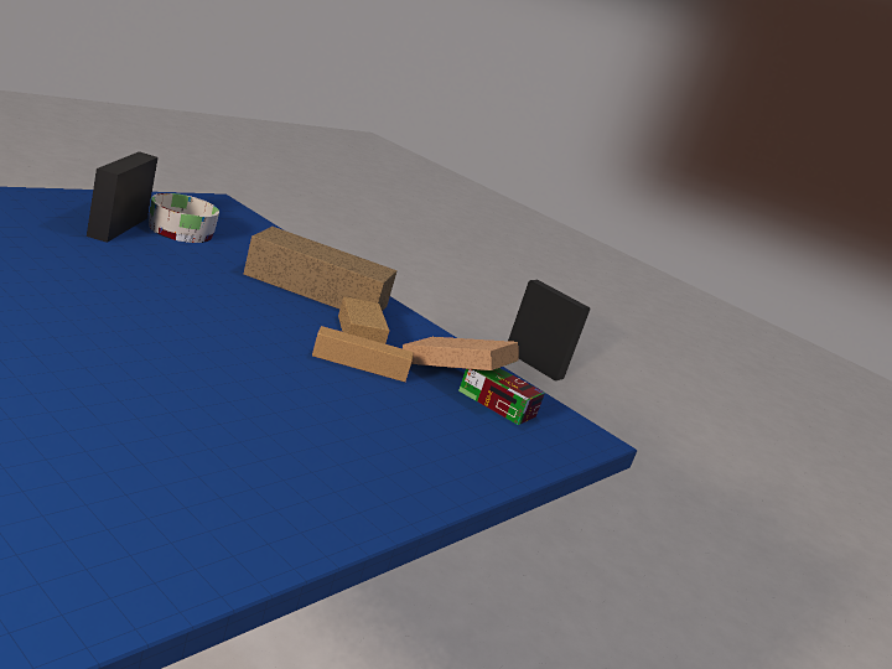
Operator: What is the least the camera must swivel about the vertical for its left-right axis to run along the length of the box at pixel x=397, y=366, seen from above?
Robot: 2°.
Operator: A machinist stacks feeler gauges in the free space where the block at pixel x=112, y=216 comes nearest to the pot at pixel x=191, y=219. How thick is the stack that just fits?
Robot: 7mm.
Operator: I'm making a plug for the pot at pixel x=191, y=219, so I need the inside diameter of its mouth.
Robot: 94mm.
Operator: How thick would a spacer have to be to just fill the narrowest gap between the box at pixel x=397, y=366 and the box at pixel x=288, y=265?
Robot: 147mm.
